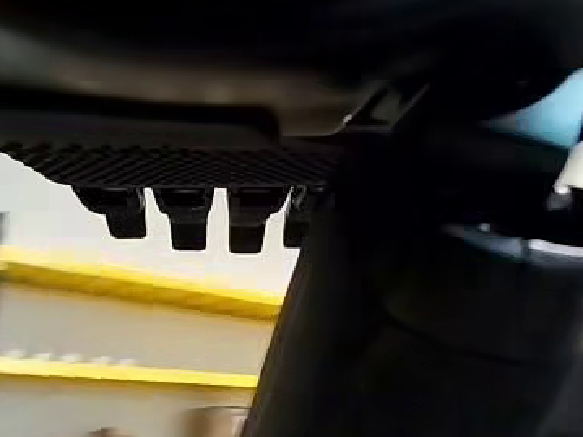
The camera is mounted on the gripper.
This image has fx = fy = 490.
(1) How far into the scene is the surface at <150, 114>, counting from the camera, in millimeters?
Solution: 63
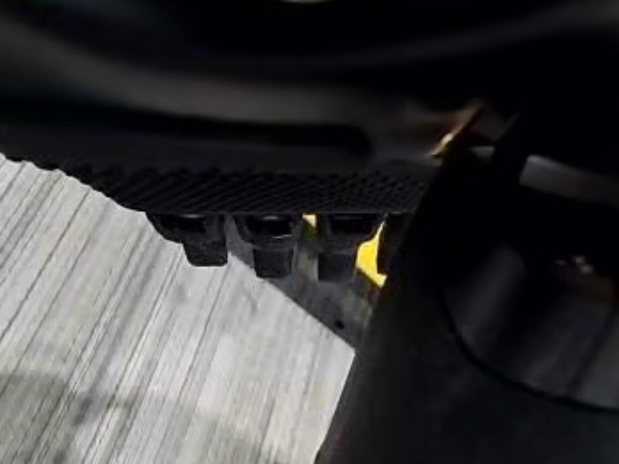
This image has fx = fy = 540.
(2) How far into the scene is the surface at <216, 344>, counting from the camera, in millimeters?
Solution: 692
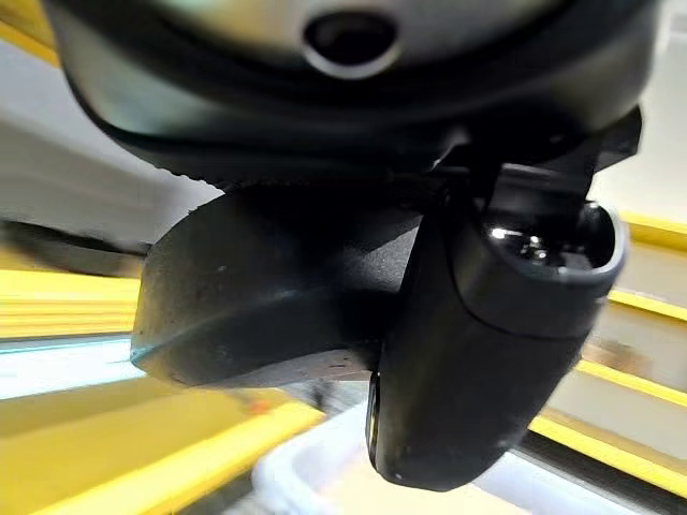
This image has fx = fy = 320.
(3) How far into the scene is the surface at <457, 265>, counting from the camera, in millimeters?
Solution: 62
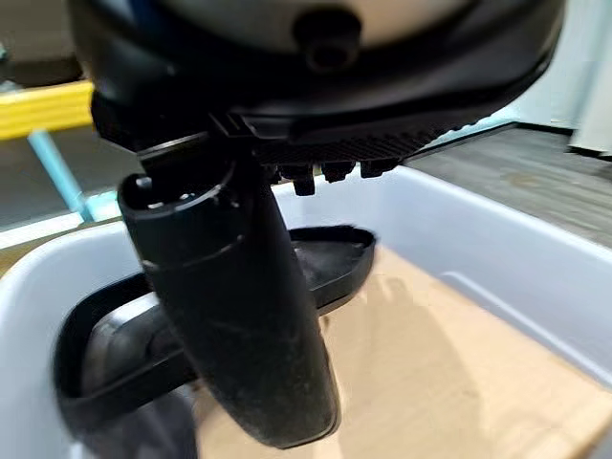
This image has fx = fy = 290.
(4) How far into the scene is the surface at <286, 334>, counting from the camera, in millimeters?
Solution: 75
